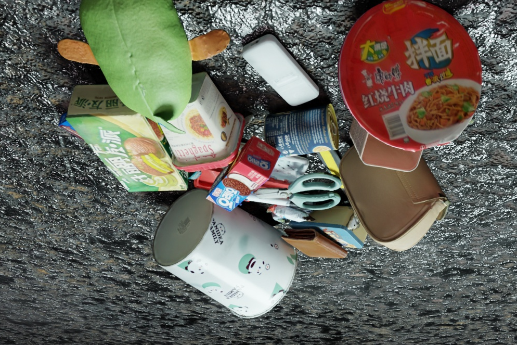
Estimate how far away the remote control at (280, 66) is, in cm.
70.6
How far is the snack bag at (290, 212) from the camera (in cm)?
99.8
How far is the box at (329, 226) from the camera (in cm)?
104.5
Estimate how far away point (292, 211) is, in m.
1.03
